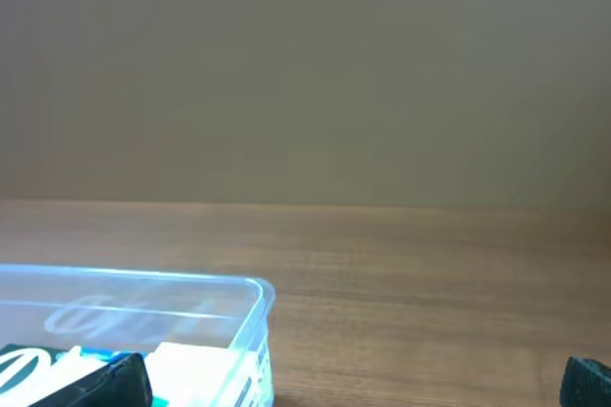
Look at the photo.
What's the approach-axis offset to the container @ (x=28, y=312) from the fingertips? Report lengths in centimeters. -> 19.2 centimeters forward.
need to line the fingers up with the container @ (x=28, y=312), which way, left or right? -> For the container @ (x=28, y=312), it's left.
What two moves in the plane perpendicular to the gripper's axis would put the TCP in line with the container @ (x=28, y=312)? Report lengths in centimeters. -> It's 26.0 centimeters left and 12.9 centimeters down.
